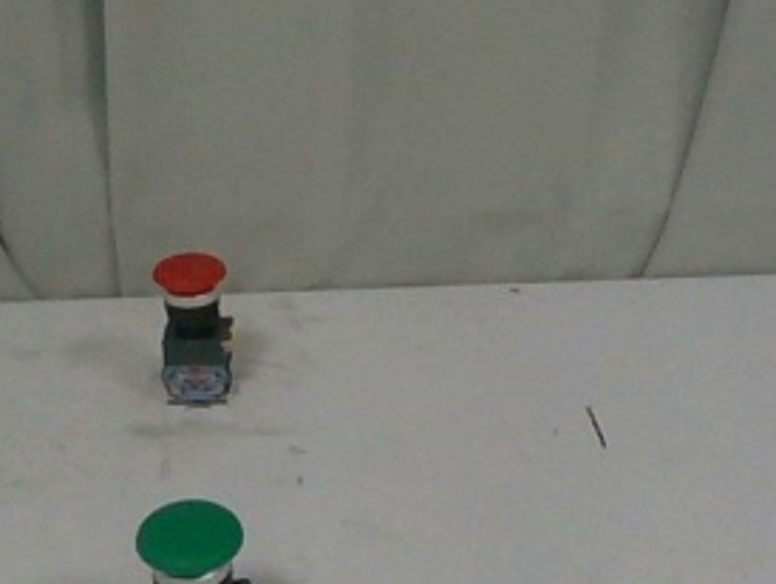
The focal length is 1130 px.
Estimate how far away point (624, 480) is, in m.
0.547
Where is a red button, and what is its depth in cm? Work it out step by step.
Location: (188, 273)
Edges: (154, 274), (225, 274)
Apparent size = 225 - 154 = 71 px
Actual size ≈ 3.7 cm
Distance = focal length · actual size / apparent size = 1130 · 3.7 / 71 = 58.9 cm
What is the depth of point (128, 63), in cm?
61.3
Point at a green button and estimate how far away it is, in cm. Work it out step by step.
Location: (188, 537)
Edges: (137, 538), (242, 538)
Apparent size = 242 - 137 = 105 px
Actual size ≈ 3.7 cm
Distance = focal length · actual size / apparent size = 1130 · 3.7 / 105 = 39.8 cm
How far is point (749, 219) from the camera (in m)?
0.692
